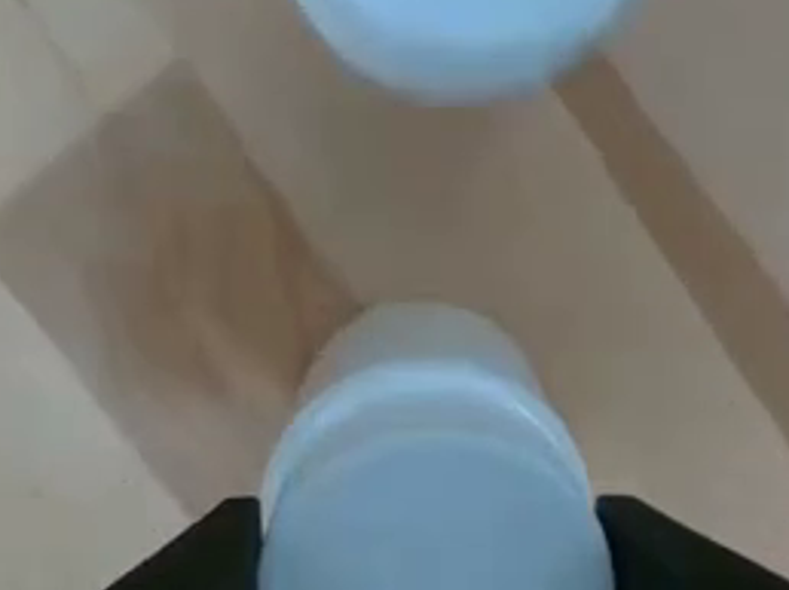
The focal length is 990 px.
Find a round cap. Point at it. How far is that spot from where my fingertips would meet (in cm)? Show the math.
Where the fingertips would meet: at (442, 548), depth ≈ 11.0 cm
Round cap: at (432, 576), depth ≈ 9.6 cm
Ahead = object depth - fingertip depth = 9.6 - 11.0 = -1.4 cm
Right of the fingertips ≈ -0.2 cm
Down from the fingertips ≈ 0.0 cm
Straight-line distance = sqrt(ahead^2 + right^2 + down^2) = sqrt((-1.4)^2 + (-0.2)^2 + 0.0^2) = 1.4 cm
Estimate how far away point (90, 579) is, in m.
0.178
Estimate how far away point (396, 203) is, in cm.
15.9
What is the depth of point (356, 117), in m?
0.156
